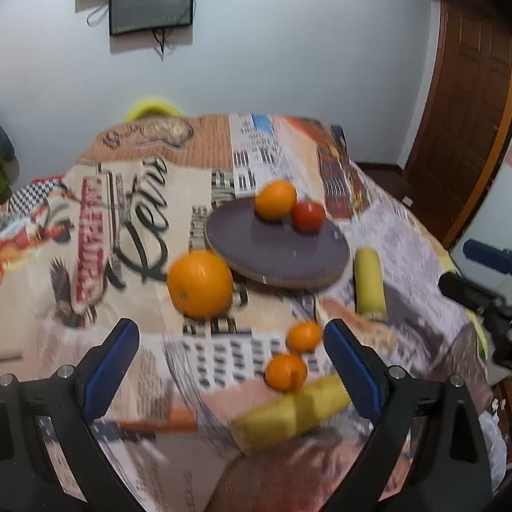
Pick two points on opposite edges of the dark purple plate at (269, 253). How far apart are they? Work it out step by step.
Physical span ≈ 18.3 cm
Opposite edges: (206, 224), (344, 266)
Span in the image = √((344 − 206)² + (266 − 224)²) = 144 px
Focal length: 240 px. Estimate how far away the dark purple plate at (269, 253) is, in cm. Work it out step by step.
Depth = focal length × physical span ÷ span in the image = 240 × 18.3 ÷ 144 = 30.5 cm
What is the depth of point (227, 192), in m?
0.406
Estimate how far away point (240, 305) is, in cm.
25.5
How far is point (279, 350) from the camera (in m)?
0.219
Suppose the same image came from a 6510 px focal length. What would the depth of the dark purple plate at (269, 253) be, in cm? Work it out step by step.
Depth = focal length × physical span ÷ span in the image = 6510 × 18.3 ÷ 144 = 827.3 cm
